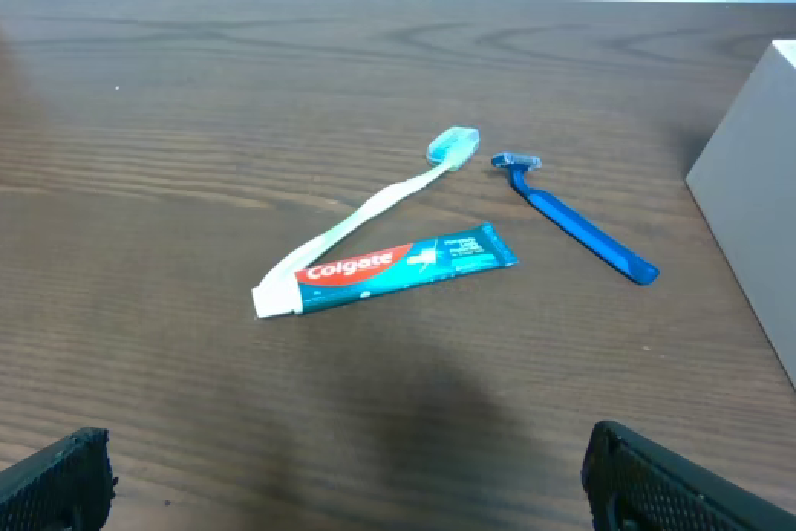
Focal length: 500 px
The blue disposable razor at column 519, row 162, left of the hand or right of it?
right

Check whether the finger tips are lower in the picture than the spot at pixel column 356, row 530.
no

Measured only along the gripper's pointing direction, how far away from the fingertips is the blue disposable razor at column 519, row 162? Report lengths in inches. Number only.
10

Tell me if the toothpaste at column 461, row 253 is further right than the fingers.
yes

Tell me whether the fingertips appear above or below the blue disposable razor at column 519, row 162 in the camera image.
below

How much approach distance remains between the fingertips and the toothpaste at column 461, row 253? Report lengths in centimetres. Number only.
18

